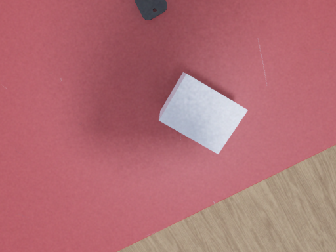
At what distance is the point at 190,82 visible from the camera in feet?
0.714

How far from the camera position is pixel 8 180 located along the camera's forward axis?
0.949ft

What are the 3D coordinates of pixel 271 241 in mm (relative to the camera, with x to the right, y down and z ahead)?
(413, 461, 1044)

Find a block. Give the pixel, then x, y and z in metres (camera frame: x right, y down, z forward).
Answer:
(201,113), at (0.029, -0.011, 0.224)

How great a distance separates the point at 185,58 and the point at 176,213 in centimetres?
17.6

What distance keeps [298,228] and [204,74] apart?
3.324 ft

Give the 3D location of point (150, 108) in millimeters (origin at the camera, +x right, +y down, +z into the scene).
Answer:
(-19, -19, 270)

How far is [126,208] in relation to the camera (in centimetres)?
29.8

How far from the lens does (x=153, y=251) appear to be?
1.056 m

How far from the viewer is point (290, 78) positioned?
0.864 feet

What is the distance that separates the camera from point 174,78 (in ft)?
0.862

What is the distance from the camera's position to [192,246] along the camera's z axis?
1.050 meters

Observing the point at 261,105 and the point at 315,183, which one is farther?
the point at 315,183

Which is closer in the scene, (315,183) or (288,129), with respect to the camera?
(288,129)

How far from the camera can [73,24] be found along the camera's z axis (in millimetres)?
250

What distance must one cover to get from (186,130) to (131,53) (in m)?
0.099

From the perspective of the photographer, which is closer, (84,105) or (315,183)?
(84,105)

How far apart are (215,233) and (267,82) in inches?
35.91
